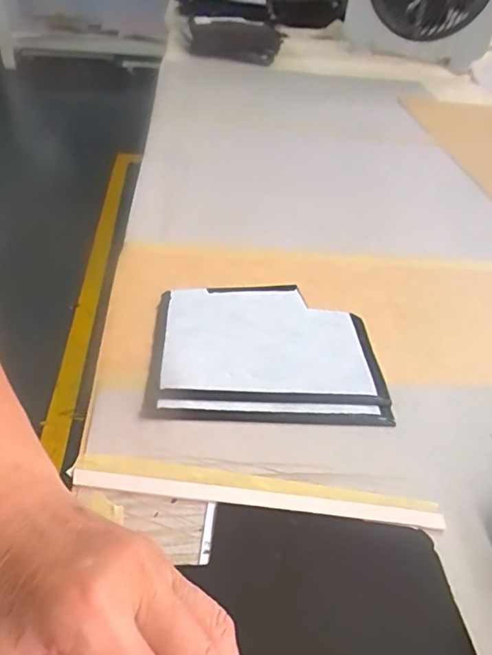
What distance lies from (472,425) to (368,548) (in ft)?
0.414

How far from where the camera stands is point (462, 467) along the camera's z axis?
327 mm

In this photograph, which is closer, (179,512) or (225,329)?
(179,512)

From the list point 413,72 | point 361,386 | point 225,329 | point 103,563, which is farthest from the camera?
point 413,72

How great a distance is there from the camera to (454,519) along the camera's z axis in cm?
30.0

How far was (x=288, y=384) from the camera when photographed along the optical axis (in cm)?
36.4

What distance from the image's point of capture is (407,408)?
0.364 meters

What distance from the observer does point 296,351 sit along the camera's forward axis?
39.3 cm

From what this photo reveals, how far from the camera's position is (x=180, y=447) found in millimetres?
318

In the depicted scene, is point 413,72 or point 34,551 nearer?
point 34,551

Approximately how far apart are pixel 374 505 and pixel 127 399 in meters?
0.174

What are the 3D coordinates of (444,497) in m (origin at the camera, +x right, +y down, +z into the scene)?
(0.122, 0.104, 0.310)

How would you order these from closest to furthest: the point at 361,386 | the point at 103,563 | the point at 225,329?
the point at 103,563, the point at 361,386, the point at 225,329

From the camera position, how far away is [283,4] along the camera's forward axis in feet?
4.302

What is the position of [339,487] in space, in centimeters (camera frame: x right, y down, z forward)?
(5.7, 9.8, 30.8)

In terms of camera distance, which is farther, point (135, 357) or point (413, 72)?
point (413, 72)

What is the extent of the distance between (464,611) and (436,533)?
4.1 cm

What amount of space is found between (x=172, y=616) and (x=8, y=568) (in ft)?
0.225

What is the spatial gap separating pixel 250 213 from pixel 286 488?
830 millimetres

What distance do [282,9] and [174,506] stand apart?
4.625ft

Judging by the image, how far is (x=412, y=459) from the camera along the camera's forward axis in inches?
12.91

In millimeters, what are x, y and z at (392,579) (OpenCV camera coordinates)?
(77, 133, 266)

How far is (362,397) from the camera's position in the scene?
361 mm
